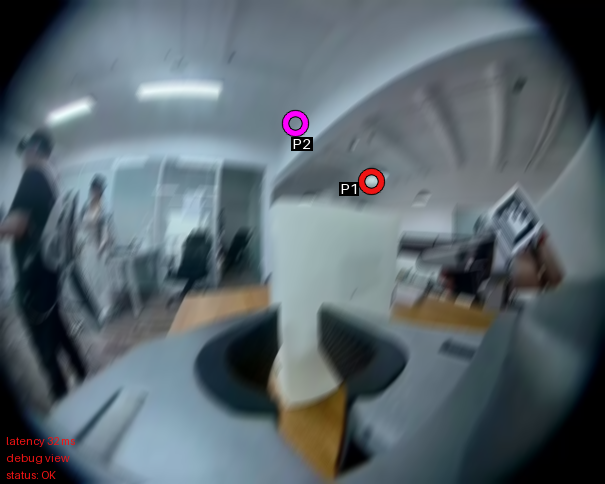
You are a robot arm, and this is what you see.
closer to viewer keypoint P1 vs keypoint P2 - Keypoint P2.
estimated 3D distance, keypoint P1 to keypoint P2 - 1.90 meters.
